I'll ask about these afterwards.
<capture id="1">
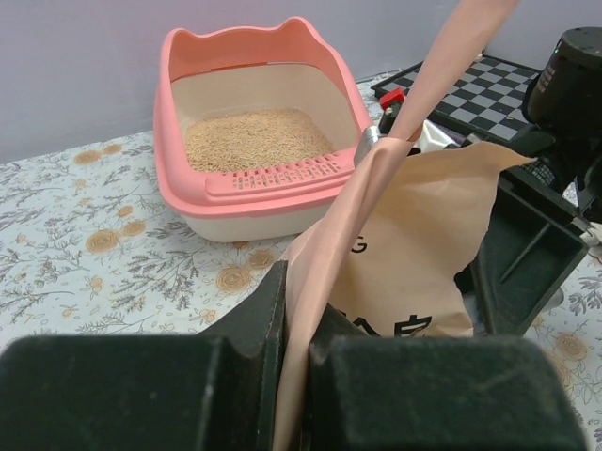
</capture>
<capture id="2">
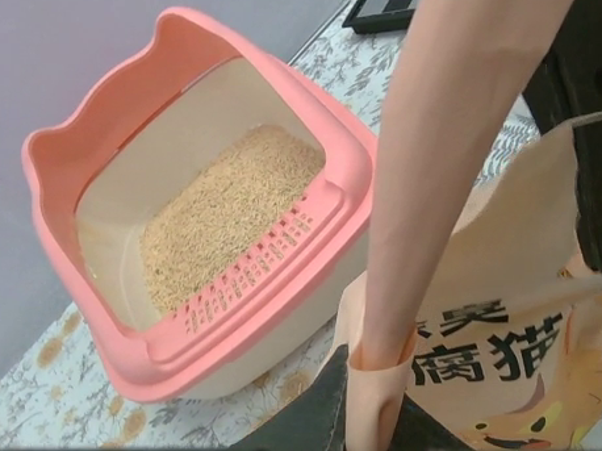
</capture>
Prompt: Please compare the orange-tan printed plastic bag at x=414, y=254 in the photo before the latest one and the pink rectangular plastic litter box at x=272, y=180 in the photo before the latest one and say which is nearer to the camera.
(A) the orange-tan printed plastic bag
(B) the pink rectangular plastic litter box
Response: A

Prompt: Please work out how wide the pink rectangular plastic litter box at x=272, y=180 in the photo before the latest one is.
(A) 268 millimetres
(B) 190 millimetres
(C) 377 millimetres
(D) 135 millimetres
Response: A

